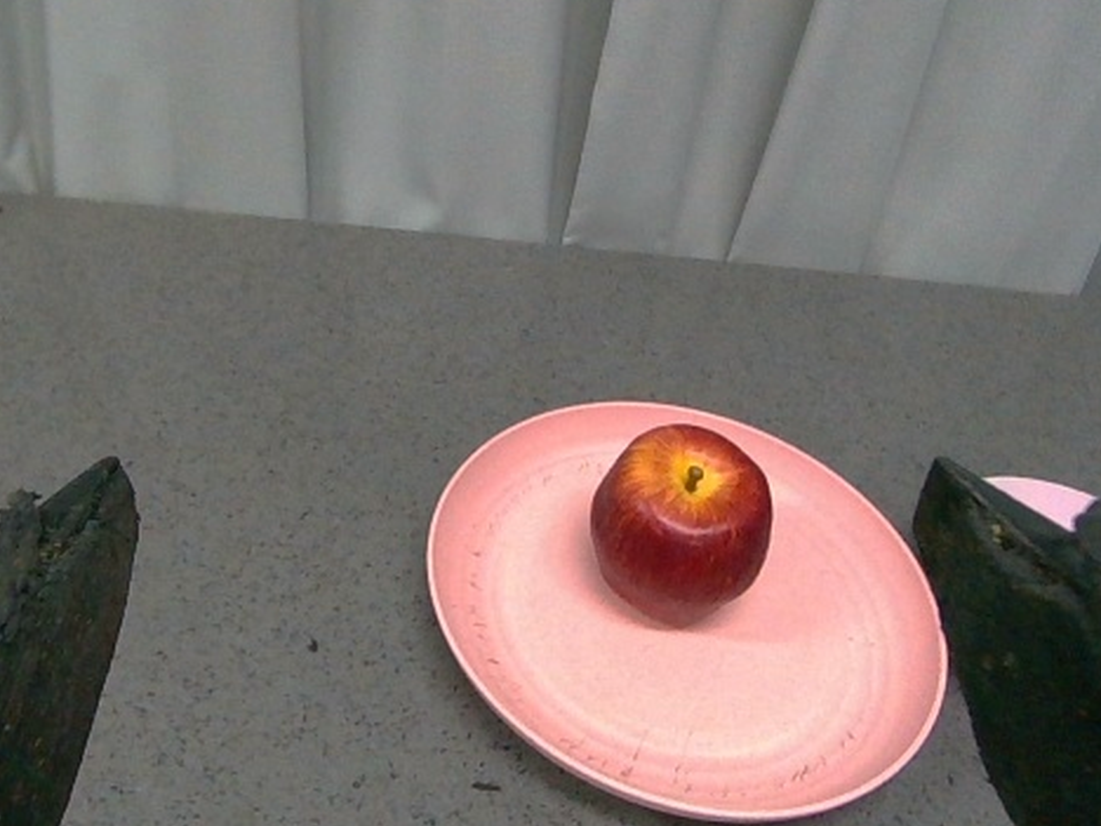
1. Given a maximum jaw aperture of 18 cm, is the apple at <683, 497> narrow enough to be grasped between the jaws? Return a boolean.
True
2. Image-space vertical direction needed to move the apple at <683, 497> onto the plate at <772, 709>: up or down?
Down
